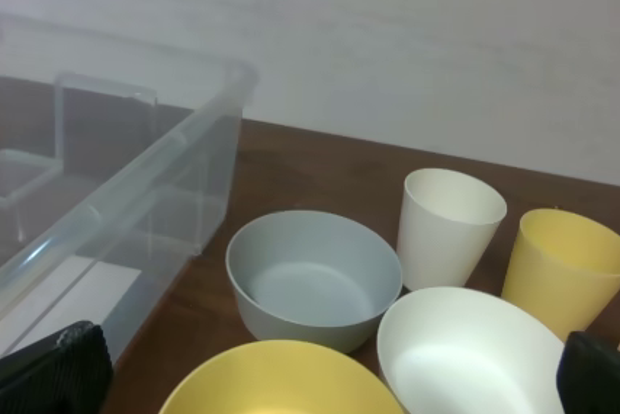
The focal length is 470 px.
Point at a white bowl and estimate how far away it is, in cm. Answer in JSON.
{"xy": [468, 350], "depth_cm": 31.9}
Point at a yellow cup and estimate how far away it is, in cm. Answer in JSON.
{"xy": [568, 281], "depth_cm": 29.5}
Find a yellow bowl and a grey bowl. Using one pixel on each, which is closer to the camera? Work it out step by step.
Yellow bowl: pixel (280, 400), depth: about 26.2 cm
Grey bowl: pixel (312, 266), depth: about 38.0 cm
Depths: 26.2 < 38.0
Closer: yellow bowl
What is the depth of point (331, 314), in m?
0.34
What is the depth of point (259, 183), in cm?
49.1
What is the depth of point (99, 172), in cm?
43.6
